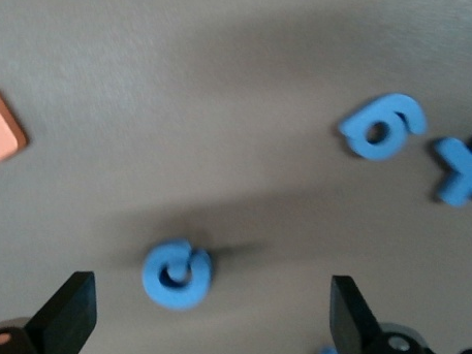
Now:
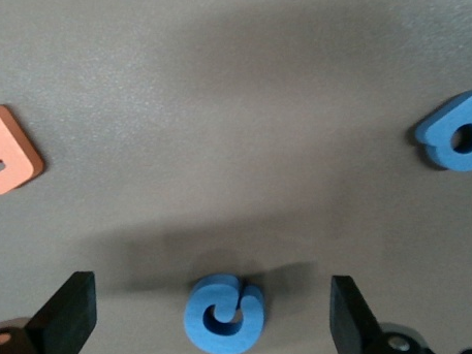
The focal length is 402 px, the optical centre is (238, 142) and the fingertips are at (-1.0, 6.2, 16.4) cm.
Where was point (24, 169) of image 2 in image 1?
[9, 144]
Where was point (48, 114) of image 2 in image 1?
[31, 96]
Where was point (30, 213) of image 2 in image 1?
[13, 182]
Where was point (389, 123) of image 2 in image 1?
[318, 117]
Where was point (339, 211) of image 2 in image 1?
[276, 190]
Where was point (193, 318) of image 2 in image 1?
[151, 275]
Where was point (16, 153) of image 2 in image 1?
[3, 129]
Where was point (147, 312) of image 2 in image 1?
[111, 270]
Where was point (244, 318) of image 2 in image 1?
[193, 277]
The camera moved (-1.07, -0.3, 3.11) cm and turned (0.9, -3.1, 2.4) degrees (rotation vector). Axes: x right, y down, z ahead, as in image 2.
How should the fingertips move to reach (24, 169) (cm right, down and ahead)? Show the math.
Same point in image 1: (9, 144)
Lens distortion: small
With the camera's turn undone = (9, 144) rotated by (-0.9, 3.1, -2.4) degrees = (37, 159)
Shift in x = 37 - 24 = 13 px
Pixels from centre = 37 - 238 = -201 px
Depth = (focal length * move right - pixels from centre * move ahead) / shift = (402 * (-1.07) - (-201) * 3.11) / 13 = (-430.14 - (-625.11)) / 13 = 194.97 / 13 = 15.0 cm
Right of the camera = (x - centre x) * depth / focal length = (24 - 238) * 15.0 / 402 = -8.0 cm
Down from the camera = (y - centre y) * depth / focal length = (169 - 142) * 15.0 / 402 = 1.0 cm
Offset = (right, down, depth) - fingertips = (-8.0, 1.0, 15.0) - (-1.0, 6.2, 16.4) = (-7.0, -5.2, -1.4) cm
Would closing now pinch that exact spot? no
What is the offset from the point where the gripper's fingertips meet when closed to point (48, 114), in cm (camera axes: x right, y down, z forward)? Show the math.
Same point in image 1: (31, 96)
Lens distortion: small, but the shift is too small to rely on once the turn is undone
Depth: about 15.3 cm
Right of the camera = (x - centre x) * depth / focal length = (48 - 238) * 15.3 / 402 = -7.2 cm
Down from the camera = (y - centre y) * depth / focal length = (114 - 142) * 15.3 / 402 = -1.1 cm
Offset = (right, down, depth) - fingertips = (-7.2, -1.1, 15.3) - (-1.0, 6.2, 16.4) = (-6.2, -7.3, -1.1) cm
Would closing now pinch that exact spot? no
